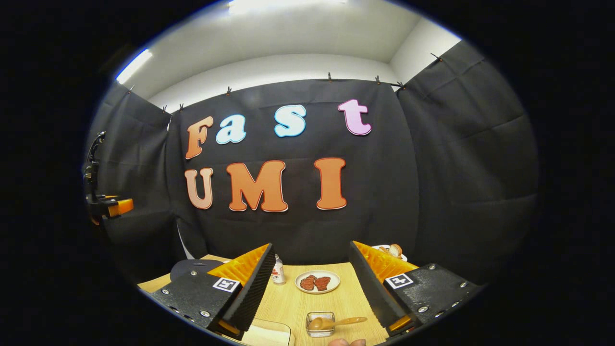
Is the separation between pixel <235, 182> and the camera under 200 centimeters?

Yes

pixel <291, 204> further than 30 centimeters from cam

Yes

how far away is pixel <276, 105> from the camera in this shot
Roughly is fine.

86 centimeters from the camera.

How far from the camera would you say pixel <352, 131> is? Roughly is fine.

Approximately 83 centimeters.

